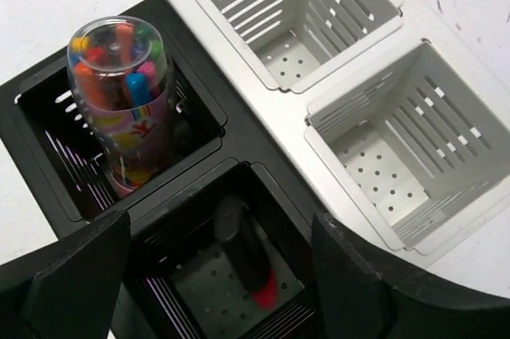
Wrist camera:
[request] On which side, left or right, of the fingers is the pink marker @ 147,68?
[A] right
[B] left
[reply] [B]
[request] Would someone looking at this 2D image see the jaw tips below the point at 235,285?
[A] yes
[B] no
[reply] [B]
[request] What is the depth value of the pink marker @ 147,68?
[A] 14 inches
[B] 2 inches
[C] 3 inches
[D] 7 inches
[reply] [D]
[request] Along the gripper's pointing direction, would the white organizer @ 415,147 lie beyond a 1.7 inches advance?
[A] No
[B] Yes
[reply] [B]
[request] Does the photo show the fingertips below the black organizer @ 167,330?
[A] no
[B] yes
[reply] [A]
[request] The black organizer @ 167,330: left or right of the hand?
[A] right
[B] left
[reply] [B]
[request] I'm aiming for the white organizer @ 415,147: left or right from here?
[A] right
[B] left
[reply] [A]
